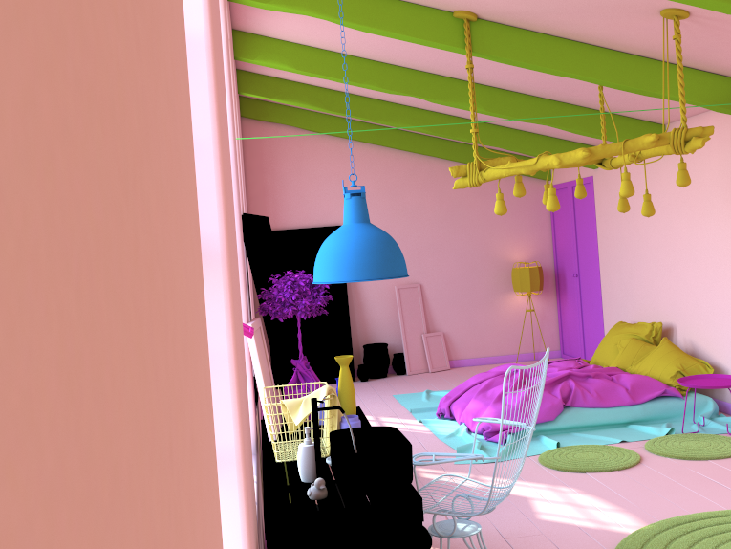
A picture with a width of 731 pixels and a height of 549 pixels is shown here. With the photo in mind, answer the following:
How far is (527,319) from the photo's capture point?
1264cm

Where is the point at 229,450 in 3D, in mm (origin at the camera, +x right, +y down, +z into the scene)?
(-382, 493, 2406)

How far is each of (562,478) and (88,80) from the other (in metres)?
6.52

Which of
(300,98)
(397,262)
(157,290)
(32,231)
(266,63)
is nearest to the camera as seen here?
(32,231)

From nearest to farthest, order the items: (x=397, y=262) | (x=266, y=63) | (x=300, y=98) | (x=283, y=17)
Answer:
1. (x=397, y=262)
2. (x=283, y=17)
3. (x=266, y=63)
4. (x=300, y=98)

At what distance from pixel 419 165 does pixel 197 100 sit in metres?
10.1

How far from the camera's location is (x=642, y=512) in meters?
5.60

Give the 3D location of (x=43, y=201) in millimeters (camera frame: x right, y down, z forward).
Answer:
(-115, -26, 302)

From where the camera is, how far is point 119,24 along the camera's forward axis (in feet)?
1.72

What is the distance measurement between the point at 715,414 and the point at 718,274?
135 centimetres

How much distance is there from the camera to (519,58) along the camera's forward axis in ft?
21.9

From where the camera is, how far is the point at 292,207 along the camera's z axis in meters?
12.2

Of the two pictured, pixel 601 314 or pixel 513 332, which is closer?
pixel 601 314

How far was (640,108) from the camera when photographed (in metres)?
8.48

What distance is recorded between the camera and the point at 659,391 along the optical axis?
814 centimetres

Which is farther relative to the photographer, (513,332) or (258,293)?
(513,332)

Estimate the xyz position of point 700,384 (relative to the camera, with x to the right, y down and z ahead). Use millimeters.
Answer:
(2986, 981, 7561)

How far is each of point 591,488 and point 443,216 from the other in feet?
22.0

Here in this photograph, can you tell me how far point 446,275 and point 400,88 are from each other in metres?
4.40

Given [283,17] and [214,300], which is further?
[283,17]

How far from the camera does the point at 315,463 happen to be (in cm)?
390

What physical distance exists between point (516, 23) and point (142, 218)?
647 centimetres

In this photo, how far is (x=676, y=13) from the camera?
5.71 metres
